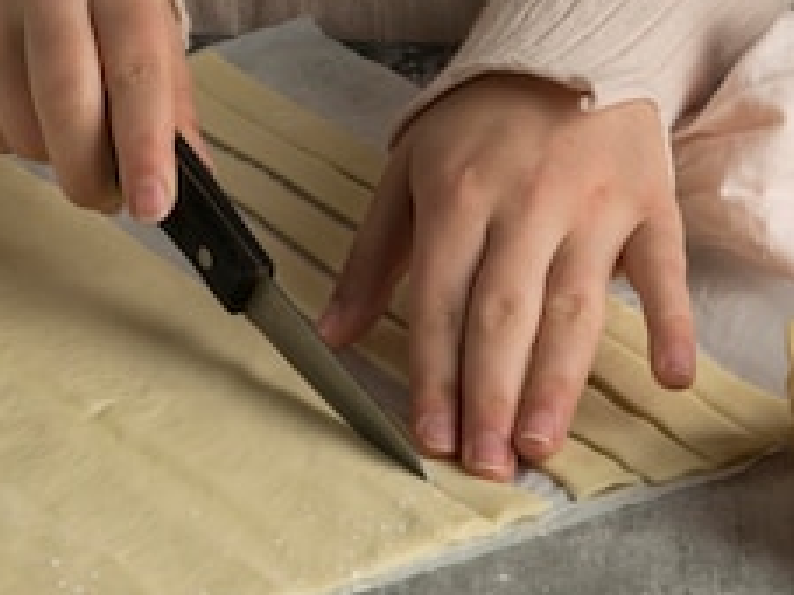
measured depth of the knife (feet): 4.7
the cut dough strip at <320, 229> camera range (feet): 5.1
